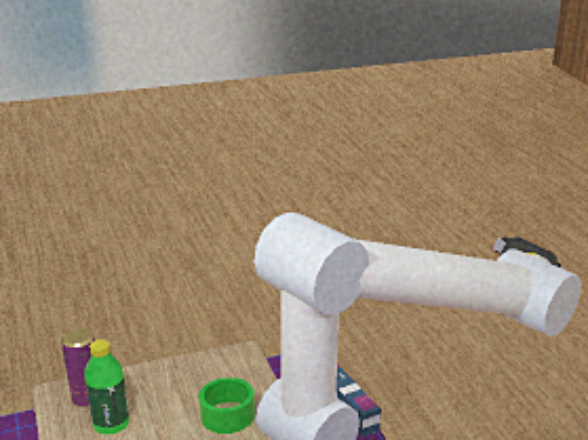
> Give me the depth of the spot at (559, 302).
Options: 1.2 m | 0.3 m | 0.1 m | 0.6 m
1.2 m
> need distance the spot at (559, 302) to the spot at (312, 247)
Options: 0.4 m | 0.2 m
0.4 m
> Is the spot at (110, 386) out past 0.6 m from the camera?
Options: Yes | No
Yes
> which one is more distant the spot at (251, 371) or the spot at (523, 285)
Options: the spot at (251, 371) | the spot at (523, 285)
the spot at (251, 371)
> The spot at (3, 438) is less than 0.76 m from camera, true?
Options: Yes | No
No
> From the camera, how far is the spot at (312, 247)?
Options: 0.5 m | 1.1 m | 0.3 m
1.1 m
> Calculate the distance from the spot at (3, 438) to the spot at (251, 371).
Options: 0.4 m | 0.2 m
0.4 m
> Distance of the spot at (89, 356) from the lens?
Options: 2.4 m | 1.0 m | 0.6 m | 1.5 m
1.5 m
